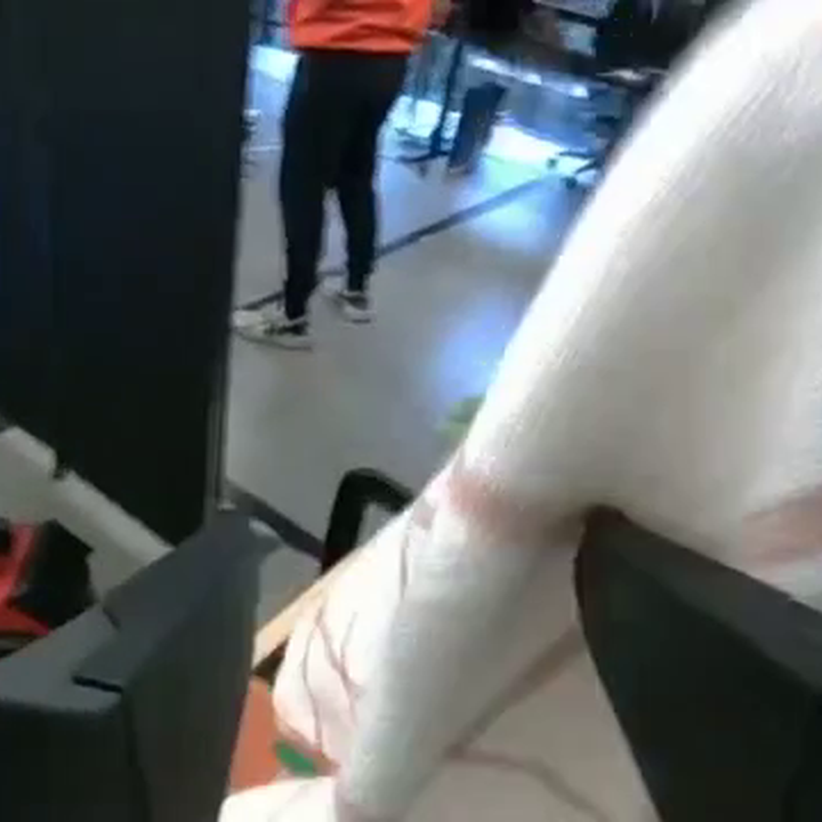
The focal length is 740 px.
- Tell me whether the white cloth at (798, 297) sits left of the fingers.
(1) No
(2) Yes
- 1
